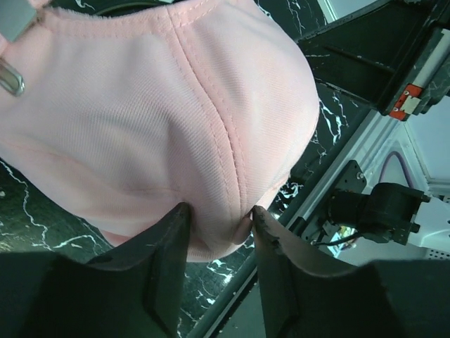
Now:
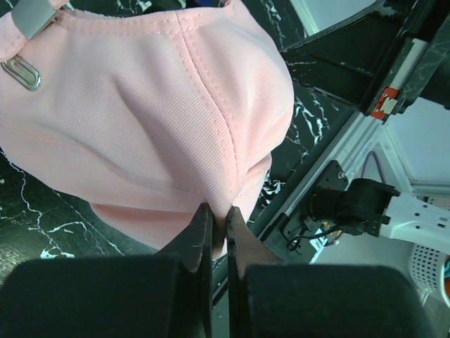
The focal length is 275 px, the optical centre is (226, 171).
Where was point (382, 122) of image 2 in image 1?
[402, 121]
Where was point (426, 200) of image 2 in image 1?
[442, 199]
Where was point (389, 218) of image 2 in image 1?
[418, 226]
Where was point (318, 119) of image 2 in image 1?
[337, 116]
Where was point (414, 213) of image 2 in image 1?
[447, 221]
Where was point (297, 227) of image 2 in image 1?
[315, 232]
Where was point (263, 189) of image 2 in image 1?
[280, 192]
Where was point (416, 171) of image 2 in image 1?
[433, 169]
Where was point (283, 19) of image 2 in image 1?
[303, 8]
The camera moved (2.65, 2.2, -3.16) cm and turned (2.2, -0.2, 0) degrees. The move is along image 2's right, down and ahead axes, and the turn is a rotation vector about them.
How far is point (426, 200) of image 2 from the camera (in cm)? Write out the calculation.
Same point in image 1: (442, 199)
Lens distortion: small
Without the rotation = (442, 199) rotated by (-2.2, 0.2, 0) degrees = (445, 210)
Parallax in x = 445 - 426 = 19 px
Pixels from centre = 445 - 226 = 219 px
Depth = (focal length · move right - pixels from centre · move ahead) / parallax = (275 · 2.65 - 219 · (-3.16)) / 19 = (728.75 - (-692.04)) / 19 = 1420.79 / 19 = 74.8 cm
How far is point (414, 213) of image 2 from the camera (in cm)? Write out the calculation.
Same point in image 1: (447, 221)
Lens distortion: small
Without the rotation = (447, 221) rotated by (-2.2, 0.2, 0) degrees = (450, 232)
Parallax in x = 450 - 414 = 36 px
Pixels from centre = 450 - 226 = 224 px
Depth = (focal length · move right - pixels from centre · move ahead) / parallax = (275 · 2.65 - 224 · (-3.16)) / 36 = (728.75 - (-707.84)) / 36 = 1436.59 / 36 = 39.9 cm
